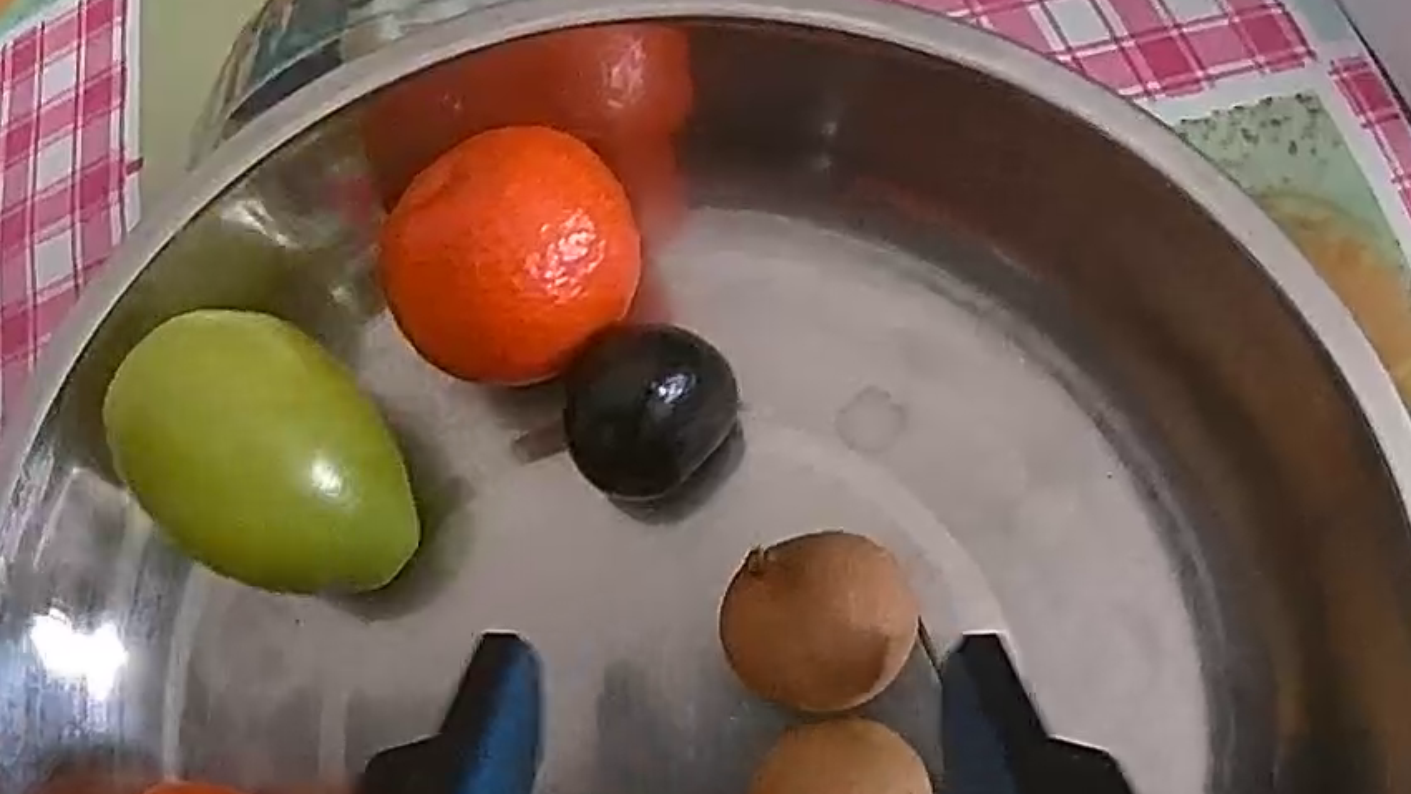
Input: I'd like to know the width of the small round brown fruit at pixel (815, 618).
Output: Approximately 2.7 centimeters.
Input: whats closer to the camera the small round brown fruit at pixel (815, 618) or the steel bowl at pixel (1018, 347)
Output: The small round brown fruit, I think.
Input: How far away does the tan round fruit at pixel (842, 791) sit from the point where this was shot?
Output: It's about 12.6 centimeters away.
